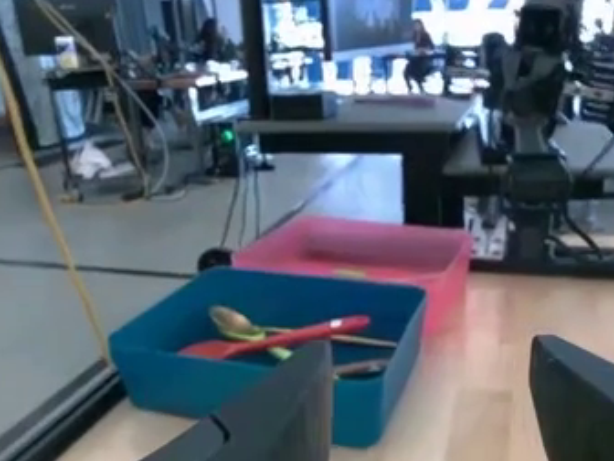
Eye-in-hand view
- the spot at pixel (349, 187) depth estimate (centimetres): 391
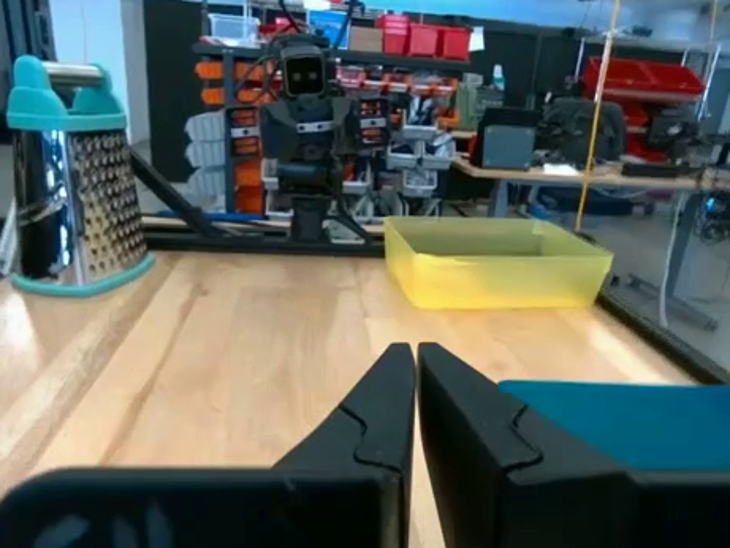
- the spot at pixel (0, 189) depth estimate (centimetres): 60
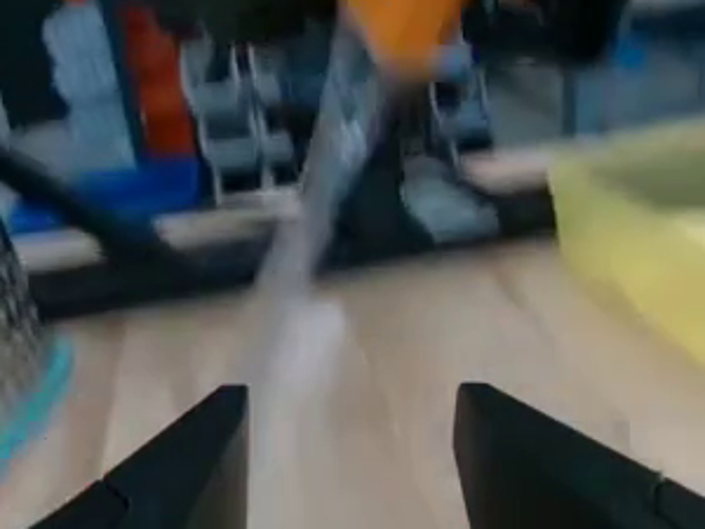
- the spot at pixel (675, 351) depth estimate (centimetres): 40
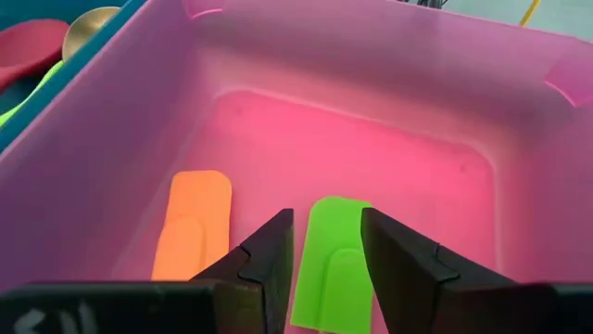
- the spot at pixel (203, 98) depth estimate (centimetres): 18
